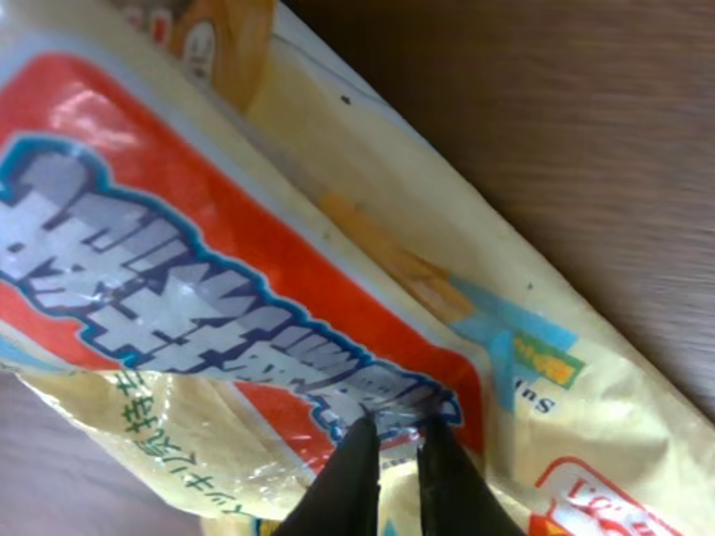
Based on this photo, what's the distance between pixel x=685, y=389 and pixel x=204, y=508?
(A) 23.1cm
(B) 6.0cm
(C) 11.7cm
Answer: C
Taking 22cm as the threshold, is pixel x=544, y=258 beyond it from the camera?
(A) Yes
(B) No
Answer: B
does pixel x=204, y=508 sit closer to the lens than pixel x=685, y=389 does
(A) No
(B) Yes
Answer: A
